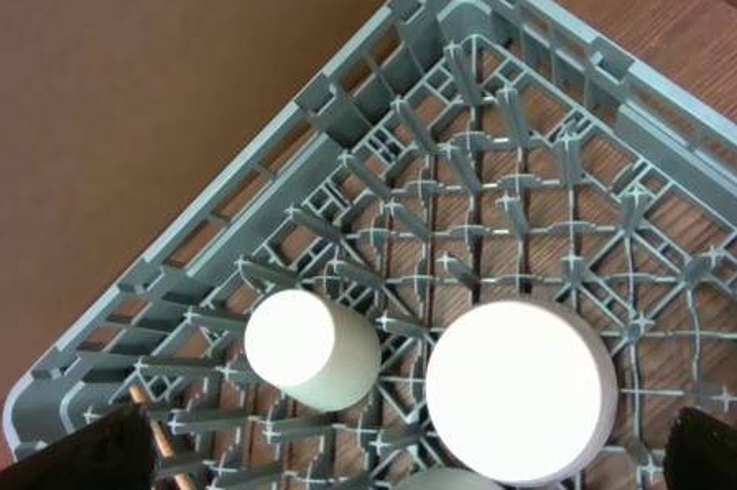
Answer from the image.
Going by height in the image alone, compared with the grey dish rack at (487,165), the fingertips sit lower.
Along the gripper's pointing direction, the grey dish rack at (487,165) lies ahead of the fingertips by 13 inches.
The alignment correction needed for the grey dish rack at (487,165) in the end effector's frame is 2 inches right and 2 inches down.
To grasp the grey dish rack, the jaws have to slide right.
